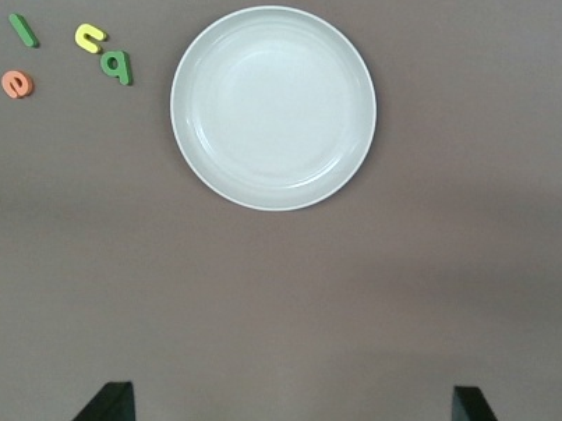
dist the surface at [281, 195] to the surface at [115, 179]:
177 millimeters
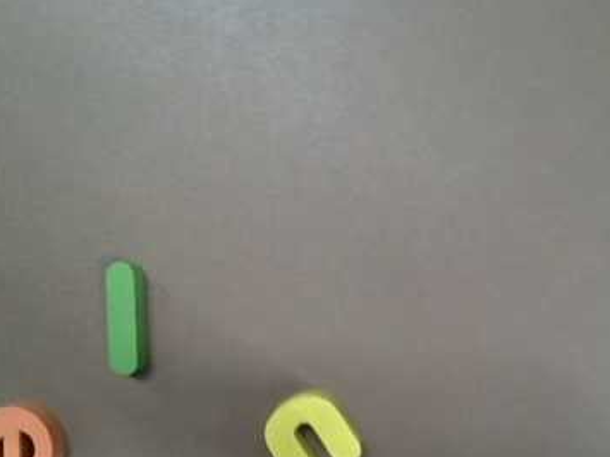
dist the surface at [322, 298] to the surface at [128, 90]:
83 millimeters
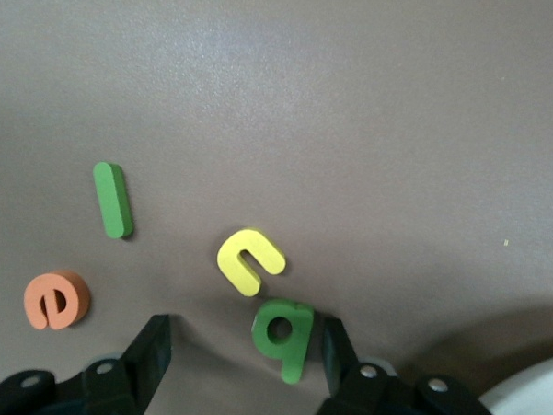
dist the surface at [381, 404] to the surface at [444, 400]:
17 millimeters
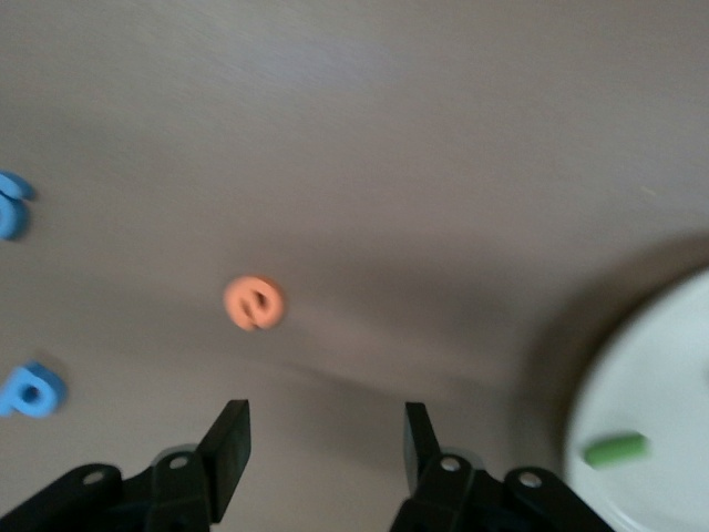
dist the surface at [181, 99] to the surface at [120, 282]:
95 millimeters
